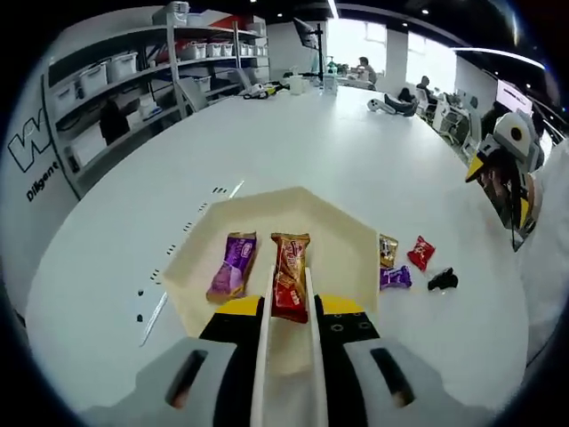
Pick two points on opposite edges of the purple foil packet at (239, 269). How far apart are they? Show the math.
Actual size ~ 2.7 cm
Endpoints: (222, 263), (249, 273)
Size in the image = sqrt((249 - 222)**2 + (273 - 263)**2) = 29 px
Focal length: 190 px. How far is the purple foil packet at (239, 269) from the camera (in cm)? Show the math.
Depth = focal length * actual size / size in the image = 190 * 2.7 / 29 = 17.7 cm
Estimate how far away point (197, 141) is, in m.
0.469
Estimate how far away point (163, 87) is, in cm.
164.9
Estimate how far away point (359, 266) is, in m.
0.174
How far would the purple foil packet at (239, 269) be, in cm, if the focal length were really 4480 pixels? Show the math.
Depth = focal length * actual size / size in the image = 4480 * 2.7 / 29 = 417.1 cm
